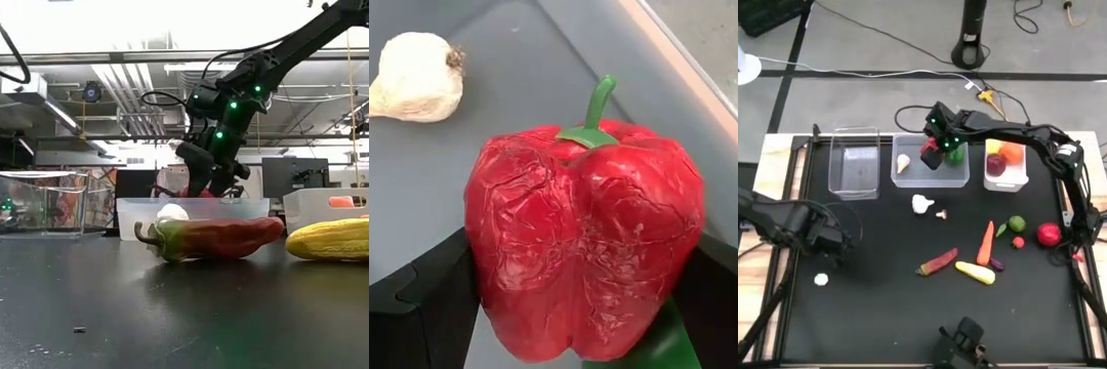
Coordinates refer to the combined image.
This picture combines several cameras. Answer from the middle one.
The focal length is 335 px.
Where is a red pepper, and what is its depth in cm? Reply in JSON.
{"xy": [583, 242], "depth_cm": 7.8}
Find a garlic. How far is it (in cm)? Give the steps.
Position in the image: (409, 79)
Edges: (401, 119), (407, 32)
Size in the image = sqrt((407 - 401)^2 + (119 - 32)^2) = 87 px
Actual size: about 4.0 cm
Depth = focal length * actual size / size in the image = 335 * 4.0 / 87 = 15.4 cm
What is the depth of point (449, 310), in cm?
7.2
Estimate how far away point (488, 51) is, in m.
0.187
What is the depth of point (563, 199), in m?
0.075
